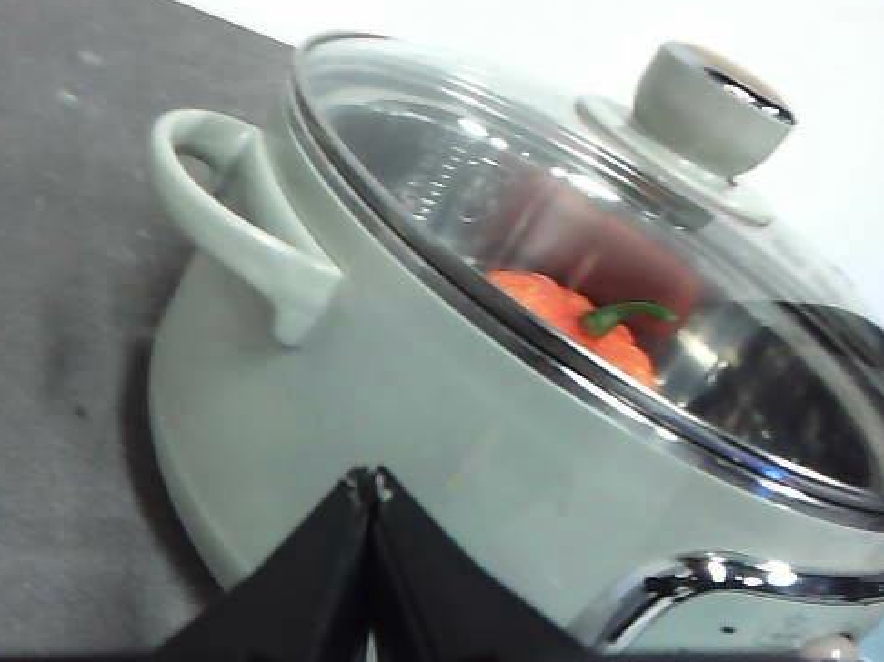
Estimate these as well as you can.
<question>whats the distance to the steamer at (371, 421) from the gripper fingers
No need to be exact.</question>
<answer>~0.06 meters</answer>
